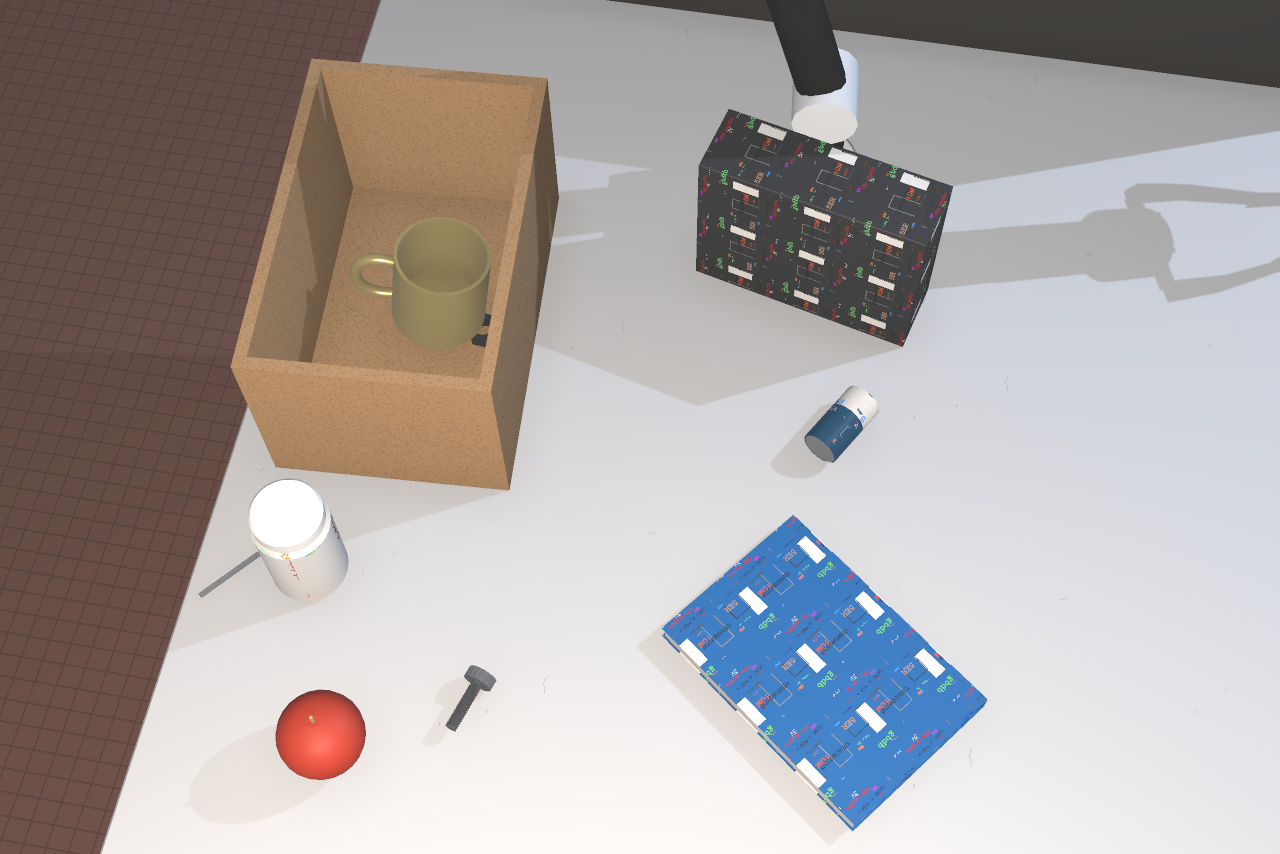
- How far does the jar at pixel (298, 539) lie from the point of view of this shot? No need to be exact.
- It's roughly 4 ft from the lens.
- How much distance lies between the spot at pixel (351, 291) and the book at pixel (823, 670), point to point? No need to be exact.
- About 2 ft.
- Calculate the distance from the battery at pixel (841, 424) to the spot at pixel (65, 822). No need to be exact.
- About 4 ft, straight-line.
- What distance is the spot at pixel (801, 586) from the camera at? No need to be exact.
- 5 ft, roughly.
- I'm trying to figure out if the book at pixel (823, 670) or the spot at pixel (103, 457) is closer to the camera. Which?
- The book at pixel (823, 670) is nearer the lens.
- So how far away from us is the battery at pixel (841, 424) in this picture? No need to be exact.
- It's 5 ft away.
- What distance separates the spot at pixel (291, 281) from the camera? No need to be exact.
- It's about 5 ft away.
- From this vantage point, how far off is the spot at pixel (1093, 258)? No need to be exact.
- 5 ft from the camera.
